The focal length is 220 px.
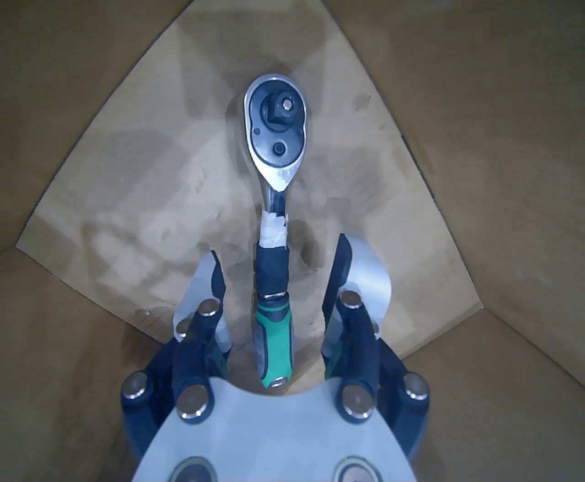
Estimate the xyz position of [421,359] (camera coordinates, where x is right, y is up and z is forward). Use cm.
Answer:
(11.7, -10.1, 18.9)

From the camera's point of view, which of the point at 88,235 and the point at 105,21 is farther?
the point at 88,235

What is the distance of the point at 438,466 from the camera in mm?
133

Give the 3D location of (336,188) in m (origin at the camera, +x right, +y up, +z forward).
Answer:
(0.031, 0.035, 0.140)

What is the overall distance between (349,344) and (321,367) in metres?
0.16

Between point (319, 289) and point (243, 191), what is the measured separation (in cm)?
9.3

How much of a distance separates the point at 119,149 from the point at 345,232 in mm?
149

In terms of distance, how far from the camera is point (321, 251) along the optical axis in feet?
0.52

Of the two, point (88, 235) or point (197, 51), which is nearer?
point (197, 51)

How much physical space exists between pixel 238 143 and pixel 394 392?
13.5 centimetres

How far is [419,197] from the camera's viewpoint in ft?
0.48

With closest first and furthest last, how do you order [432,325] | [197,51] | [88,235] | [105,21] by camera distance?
[105,21] < [197,51] < [88,235] < [432,325]

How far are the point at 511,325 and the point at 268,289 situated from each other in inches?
7.88

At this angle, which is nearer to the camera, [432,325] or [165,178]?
[165,178]

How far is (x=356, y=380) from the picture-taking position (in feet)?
0.21

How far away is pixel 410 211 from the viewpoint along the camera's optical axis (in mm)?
149

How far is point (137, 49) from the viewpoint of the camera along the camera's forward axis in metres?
0.10

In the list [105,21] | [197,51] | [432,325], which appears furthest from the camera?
[432,325]

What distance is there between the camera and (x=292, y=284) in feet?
0.55

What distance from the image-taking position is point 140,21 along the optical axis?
89mm

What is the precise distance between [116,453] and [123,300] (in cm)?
8.7

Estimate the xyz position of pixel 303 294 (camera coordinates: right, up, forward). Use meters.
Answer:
(0.012, -0.040, 0.174)

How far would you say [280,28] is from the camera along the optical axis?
103 mm
